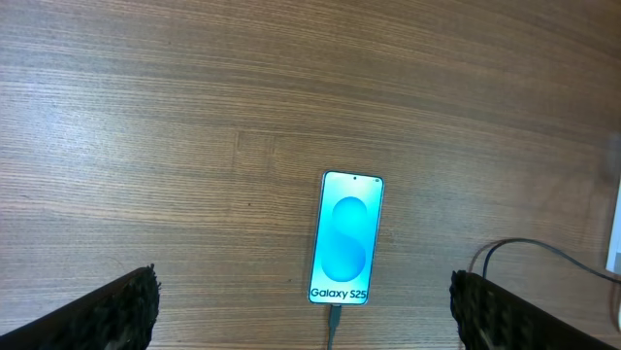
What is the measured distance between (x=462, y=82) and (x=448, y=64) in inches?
1.08

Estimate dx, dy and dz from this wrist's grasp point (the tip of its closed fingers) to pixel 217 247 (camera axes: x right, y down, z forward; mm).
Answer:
(-95, 40, 228)

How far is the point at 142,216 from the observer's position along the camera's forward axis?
0.305 m

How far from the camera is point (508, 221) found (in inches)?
15.94

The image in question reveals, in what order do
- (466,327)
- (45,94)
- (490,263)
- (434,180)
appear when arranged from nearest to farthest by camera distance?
(466,327) < (45,94) < (434,180) < (490,263)

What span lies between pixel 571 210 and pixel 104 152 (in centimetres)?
57.4

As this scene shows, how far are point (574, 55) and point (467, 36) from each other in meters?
0.169

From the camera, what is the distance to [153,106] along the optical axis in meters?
0.303

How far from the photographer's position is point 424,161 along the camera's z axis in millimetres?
373

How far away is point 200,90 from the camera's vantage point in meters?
0.312

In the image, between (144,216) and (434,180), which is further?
(434,180)

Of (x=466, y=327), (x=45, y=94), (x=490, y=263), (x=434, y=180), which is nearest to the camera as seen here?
(x=466, y=327)

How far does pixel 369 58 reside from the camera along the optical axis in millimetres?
351

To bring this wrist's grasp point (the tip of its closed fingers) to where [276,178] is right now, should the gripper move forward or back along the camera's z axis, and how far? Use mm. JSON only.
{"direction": "forward", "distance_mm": 238}

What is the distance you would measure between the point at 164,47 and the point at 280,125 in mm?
135

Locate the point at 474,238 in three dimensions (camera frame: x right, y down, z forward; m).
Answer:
(0.206, 0.079, 0.394)

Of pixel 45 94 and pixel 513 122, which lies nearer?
pixel 45 94

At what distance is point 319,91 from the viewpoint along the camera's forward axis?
34.0 centimetres

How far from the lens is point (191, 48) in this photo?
30.8 centimetres

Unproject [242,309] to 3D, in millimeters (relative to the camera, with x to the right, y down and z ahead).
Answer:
(-73, 141, 332)

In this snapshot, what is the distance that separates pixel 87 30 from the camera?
0.288 meters

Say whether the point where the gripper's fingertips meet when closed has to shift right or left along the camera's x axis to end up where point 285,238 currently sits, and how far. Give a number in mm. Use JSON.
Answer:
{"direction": "left", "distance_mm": 26}

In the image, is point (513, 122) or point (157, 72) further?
point (513, 122)

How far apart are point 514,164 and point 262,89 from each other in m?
0.331

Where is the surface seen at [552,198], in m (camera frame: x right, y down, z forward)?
(0.326, 0.031, 0.420)

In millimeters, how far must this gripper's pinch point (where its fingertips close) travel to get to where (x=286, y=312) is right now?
275

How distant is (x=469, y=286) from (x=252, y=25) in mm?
314
